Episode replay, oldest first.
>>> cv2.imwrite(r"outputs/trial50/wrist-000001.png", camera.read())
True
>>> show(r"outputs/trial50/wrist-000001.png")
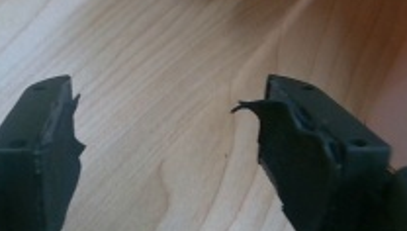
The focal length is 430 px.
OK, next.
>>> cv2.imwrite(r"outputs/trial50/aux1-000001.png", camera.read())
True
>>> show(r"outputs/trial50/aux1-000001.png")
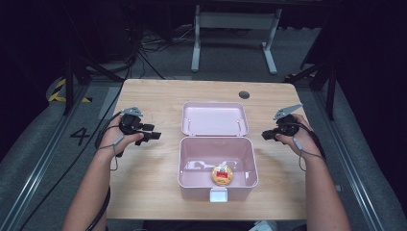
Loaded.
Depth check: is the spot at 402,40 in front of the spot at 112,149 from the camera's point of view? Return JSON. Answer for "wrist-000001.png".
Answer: {"answer": false}
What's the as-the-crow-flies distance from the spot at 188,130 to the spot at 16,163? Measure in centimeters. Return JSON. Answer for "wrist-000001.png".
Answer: {"answer_cm": 11.1}
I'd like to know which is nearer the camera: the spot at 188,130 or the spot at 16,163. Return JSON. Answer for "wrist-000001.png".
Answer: {"answer": "spot at 16,163"}
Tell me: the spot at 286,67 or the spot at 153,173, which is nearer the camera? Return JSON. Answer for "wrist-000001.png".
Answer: {"answer": "spot at 153,173"}
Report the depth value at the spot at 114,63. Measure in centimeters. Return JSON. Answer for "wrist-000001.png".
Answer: {"answer_cm": 18.3}
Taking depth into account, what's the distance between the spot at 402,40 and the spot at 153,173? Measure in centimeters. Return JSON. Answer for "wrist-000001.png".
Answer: {"answer_cm": 17.4}
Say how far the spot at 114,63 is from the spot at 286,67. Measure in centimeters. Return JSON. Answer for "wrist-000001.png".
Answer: {"answer_cm": 8.6}
